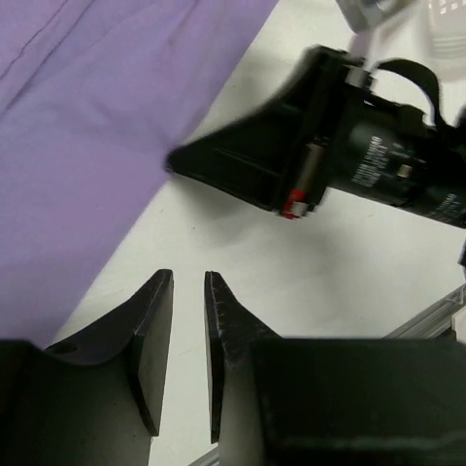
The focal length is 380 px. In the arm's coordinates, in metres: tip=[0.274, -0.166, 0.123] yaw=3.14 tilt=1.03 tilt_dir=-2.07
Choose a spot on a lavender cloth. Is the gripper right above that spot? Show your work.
Lavender cloth: at (56, 180)
Going straight down, the gripper lands at: (83, 258)
Gap right in the picture ~ -0.016 m
Gap up in the picture ~ 0.048 m
Picture right, in the arm's axes = (cos(yaw), sin(yaw)) = (cos(3.14), sin(3.14)) = (-1.000, 0.002)
Picture up, in the arm's axes = (-sin(yaw), cos(yaw)) = (-0.002, -1.000)
Move = gap right * picture right + gap up * picture up = -0.016 * (-1.000, 0.002) + 0.048 * (-0.002, -1.000) = (0.016, -0.048) m
Goal = tip + move = (0.274, -0.166) + (0.016, -0.048) = (0.290, -0.214) m
Distance to move = sqrt(0.016**2 + (-0.048)**2) = 0.051 m
Lined up (within 0.02 m)? 0.051 >= 0.02, so no
